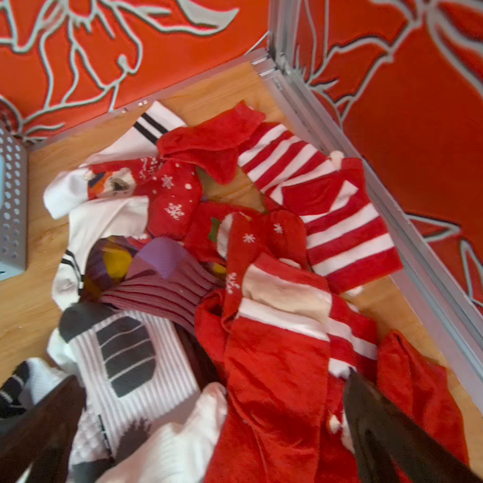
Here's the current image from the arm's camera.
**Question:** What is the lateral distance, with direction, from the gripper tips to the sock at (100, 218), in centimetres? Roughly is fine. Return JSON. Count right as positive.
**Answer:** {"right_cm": -11}

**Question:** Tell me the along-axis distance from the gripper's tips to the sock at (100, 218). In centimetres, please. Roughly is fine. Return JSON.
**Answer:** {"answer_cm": 18}

